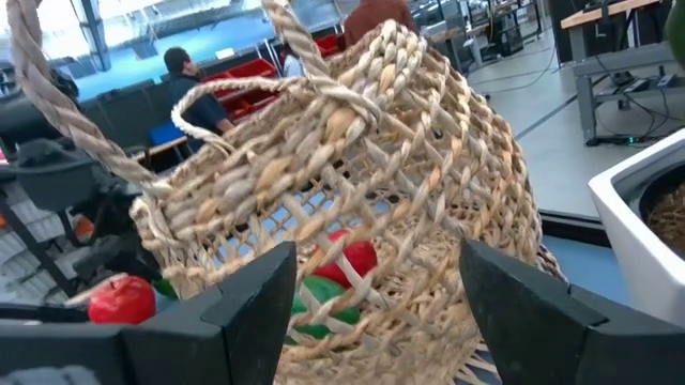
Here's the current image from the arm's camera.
Q: Estimate the left/right move needed to align the gripper with the basket at pixel (379, 155).
A: 0.6 cm right
Q: In this picture, how far from the camera is the basket at pixel (379, 155)?
1: 16.2 cm
2: 8.8 cm
3: 29.8 cm
A: 1
